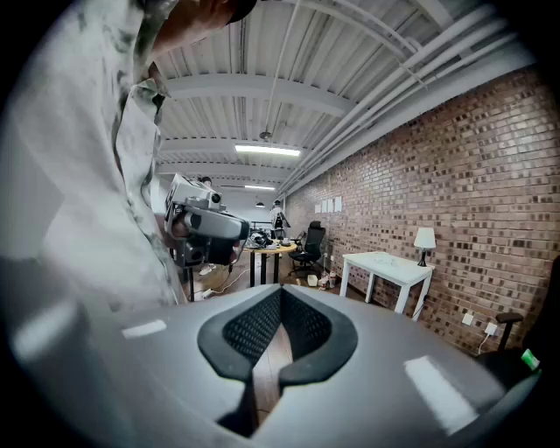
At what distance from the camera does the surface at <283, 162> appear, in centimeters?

385.0 cm

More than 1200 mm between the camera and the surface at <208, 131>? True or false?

true

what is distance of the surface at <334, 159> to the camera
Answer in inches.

97.4 in

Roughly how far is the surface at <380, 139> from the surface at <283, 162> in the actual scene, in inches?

113.4 in

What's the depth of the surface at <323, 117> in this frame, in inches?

72.3 in

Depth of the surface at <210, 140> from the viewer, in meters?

2.493 m

